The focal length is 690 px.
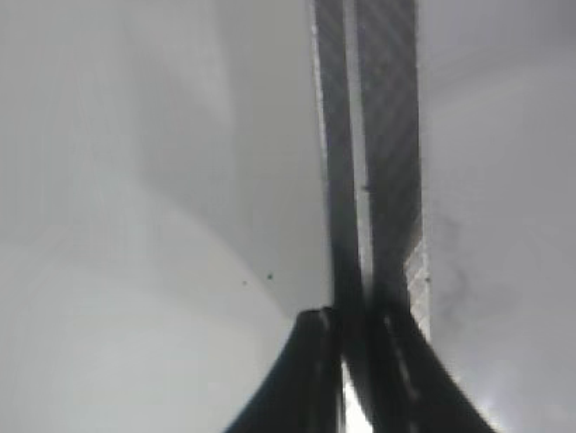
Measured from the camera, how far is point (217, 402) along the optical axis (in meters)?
0.137

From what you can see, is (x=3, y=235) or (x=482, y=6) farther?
(x=3, y=235)

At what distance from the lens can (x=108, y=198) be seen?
124 mm

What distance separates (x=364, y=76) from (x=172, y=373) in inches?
2.65

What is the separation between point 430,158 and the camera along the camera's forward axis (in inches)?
4.57

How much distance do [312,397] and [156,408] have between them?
5.9 centimetres

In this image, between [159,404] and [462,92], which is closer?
[462,92]

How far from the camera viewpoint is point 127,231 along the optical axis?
0.126 metres

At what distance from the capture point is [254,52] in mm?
113

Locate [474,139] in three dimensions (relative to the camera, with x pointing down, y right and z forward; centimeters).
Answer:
(-1.3, 3.2, 11.5)

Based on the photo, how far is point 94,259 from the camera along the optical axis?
0.420 feet

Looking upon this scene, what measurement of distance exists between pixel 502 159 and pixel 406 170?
0.055 ft

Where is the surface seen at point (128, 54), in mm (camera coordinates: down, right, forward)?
(-27, -26, 114)

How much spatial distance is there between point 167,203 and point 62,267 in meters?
0.023

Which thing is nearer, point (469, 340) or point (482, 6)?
point (482, 6)

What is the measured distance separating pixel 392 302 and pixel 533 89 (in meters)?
0.045

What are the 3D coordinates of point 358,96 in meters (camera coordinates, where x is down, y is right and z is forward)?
(-0.020, 0.012, 0.112)

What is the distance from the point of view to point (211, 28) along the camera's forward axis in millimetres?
112

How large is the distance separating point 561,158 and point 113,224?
7.9cm

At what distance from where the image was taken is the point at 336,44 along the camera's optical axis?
0.110 meters

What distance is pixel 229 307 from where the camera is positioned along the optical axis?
0.426 feet
